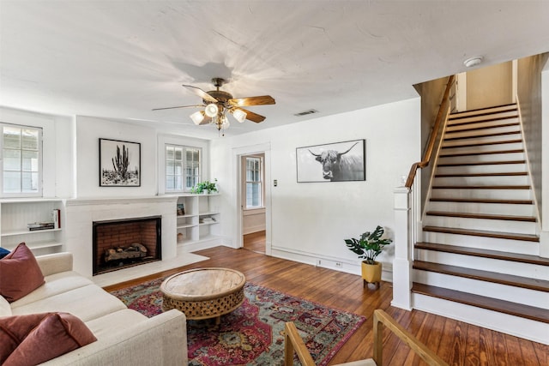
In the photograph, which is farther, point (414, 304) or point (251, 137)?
point (251, 137)

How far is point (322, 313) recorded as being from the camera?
2.65 meters

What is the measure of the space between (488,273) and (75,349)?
346 cm

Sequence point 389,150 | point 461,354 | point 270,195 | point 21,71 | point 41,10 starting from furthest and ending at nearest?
point 270,195
point 389,150
point 21,71
point 461,354
point 41,10

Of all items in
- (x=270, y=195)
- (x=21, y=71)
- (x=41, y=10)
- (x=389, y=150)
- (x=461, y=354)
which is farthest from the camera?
(x=270, y=195)

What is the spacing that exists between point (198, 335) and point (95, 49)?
99.9 inches

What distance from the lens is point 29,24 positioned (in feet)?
5.57

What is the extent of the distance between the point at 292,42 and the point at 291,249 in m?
3.54

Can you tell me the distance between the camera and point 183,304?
7.43 ft

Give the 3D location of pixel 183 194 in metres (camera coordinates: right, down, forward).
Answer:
(-2.00, 0.24, 5.62)

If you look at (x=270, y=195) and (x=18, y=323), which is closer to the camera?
(x=18, y=323)

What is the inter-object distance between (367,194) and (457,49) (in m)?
2.13

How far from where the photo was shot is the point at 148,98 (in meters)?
3.18

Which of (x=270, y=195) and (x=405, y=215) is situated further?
(x=270, y=195)

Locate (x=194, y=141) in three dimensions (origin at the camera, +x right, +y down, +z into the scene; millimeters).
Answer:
(-1835, -942, 5879)

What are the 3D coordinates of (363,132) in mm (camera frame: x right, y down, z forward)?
(1326, -756, 3836)

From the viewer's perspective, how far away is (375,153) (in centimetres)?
374

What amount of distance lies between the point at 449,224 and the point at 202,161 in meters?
4.93

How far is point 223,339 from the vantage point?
88.0 inches

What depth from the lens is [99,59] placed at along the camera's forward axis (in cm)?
219

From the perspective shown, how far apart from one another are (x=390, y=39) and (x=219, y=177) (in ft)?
15.3

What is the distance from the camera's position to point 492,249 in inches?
113

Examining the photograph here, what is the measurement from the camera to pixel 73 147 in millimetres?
4094
